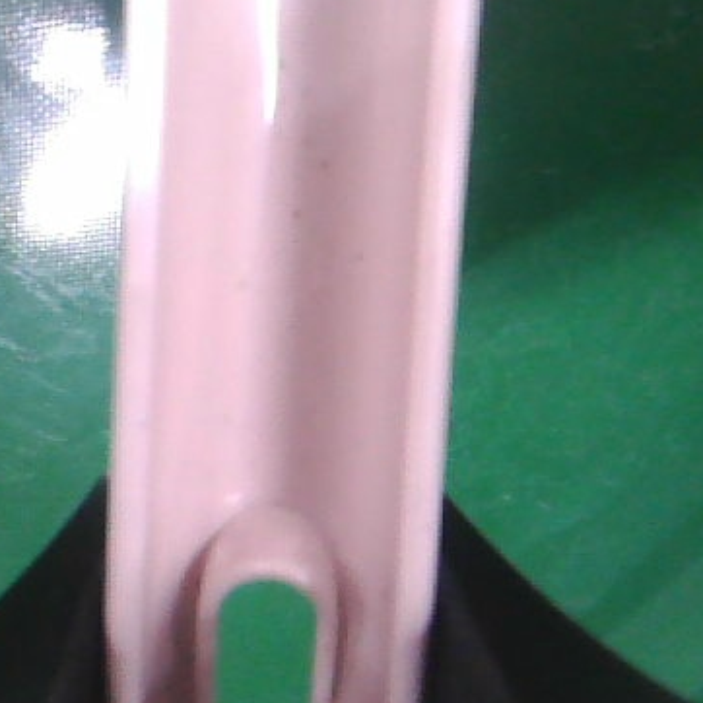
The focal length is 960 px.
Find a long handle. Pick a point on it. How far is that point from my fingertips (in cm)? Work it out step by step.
Where the fingertips would meet: pixel (257, 536), depth ≈ 12.0 cm
Long handle: pixel (305, 0), depth ≈ 9.8 cm
Ahead = object depth - fingertip depth = 9.8 - 12.0 = -2.2 cm
Right of the fingertips ≈ 0.5 cm
Down from the fingertips ≈ -6.0 cm
Straight-line distance = √(ahead² + right² + down²) = √((-2.2)² + 0.5² + (-6.0)²) = 6.4 cm
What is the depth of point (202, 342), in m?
0.103
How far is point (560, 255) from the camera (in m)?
0.179
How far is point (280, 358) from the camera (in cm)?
10.4
